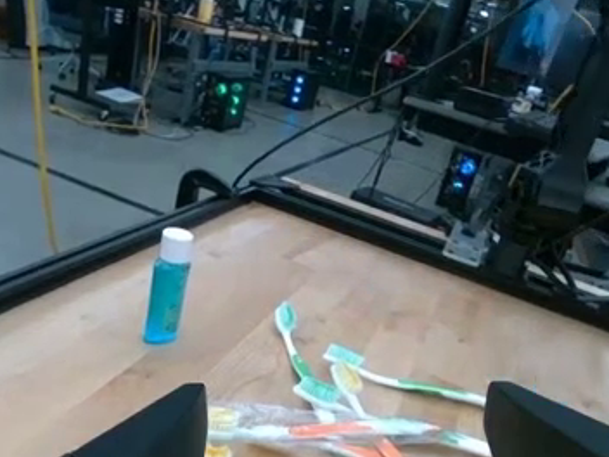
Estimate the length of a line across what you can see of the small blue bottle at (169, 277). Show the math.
Physical span ≈ 9.3 cm
Endpoints: (157, 343), (179, 229)
Span in the image = √((179 - 157)² + (343 - 229)²) = 116 px
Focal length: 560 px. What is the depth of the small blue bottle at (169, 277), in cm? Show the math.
Distance = focal length · physical span / span in the image = 560 · 9.3 / 116 = 44.9 cm
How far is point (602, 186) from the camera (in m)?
1.368
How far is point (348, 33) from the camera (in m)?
5.177
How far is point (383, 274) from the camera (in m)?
0.691
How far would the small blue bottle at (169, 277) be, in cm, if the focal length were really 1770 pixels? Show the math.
Distance = focal length · physical span / span in the image = 1770 · 9.3 / 116 = 141.9 cm
